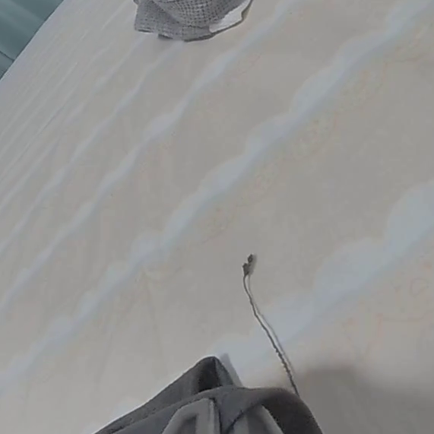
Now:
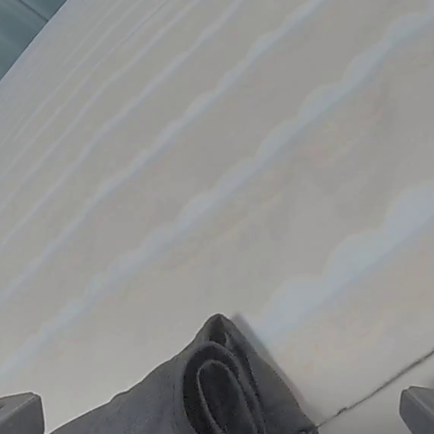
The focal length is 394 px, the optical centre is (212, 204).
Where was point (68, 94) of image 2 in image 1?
out of view
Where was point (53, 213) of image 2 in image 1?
out of view
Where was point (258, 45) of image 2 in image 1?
[19, 278]
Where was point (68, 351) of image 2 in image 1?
out of view
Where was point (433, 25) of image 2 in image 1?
[61, 346]
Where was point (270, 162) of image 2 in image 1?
out of view
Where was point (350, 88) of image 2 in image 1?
[24, 371]
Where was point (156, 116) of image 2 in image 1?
out of view
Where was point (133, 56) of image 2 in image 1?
out of view
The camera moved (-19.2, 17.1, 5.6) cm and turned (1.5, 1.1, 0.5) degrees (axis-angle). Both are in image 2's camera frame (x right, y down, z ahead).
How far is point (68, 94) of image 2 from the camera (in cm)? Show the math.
Same point in image 1: out of view, so can't triangulate
Estimated depth ≈ 47.3 cm
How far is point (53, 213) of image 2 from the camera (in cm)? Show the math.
Same point in image 1: out of view, so can't triangulate
Estimated depth ≈ 33.0 cm
